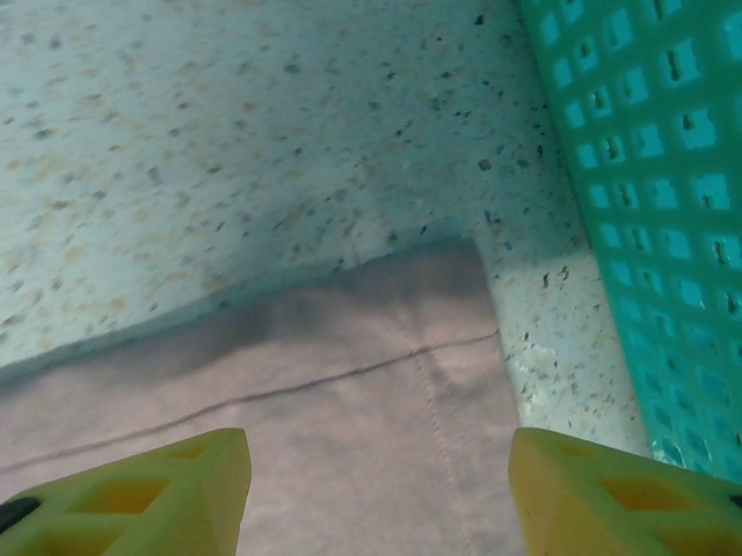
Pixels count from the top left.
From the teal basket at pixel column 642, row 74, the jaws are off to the left as seen in the photo.
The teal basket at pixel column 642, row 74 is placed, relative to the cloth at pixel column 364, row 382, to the right in this shot.
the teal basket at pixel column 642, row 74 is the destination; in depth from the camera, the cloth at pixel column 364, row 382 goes closer
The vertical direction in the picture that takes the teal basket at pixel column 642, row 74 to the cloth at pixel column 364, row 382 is down.
